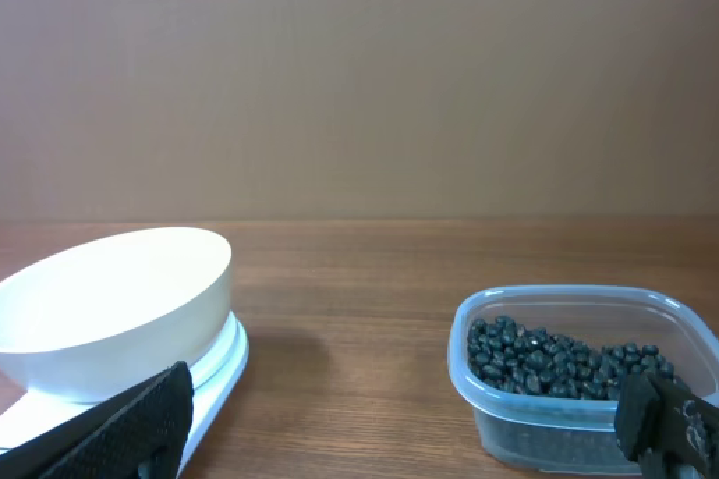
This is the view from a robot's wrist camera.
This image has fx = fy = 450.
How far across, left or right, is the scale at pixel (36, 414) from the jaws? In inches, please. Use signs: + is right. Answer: -10.5
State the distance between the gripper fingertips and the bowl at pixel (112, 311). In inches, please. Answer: 14.5
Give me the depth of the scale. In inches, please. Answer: 12.5
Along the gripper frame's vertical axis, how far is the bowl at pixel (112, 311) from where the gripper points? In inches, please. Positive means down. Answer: +5.7
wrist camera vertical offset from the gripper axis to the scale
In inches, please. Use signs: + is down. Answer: +7.1
